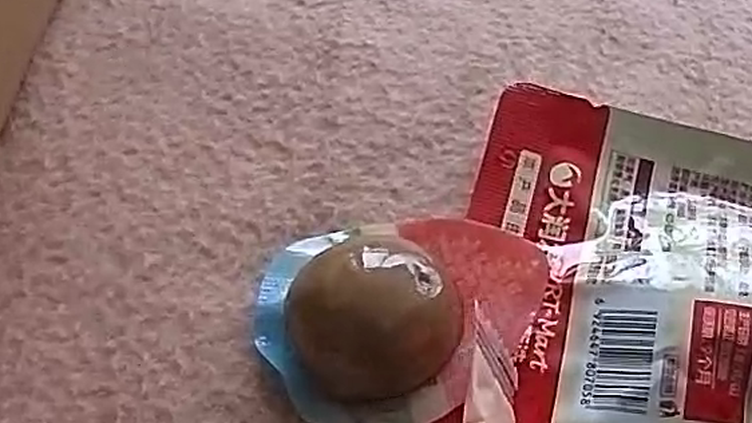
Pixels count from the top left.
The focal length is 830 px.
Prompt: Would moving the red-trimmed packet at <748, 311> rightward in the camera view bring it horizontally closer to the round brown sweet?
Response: no

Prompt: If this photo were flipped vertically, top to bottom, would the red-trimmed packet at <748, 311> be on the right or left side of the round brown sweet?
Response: right

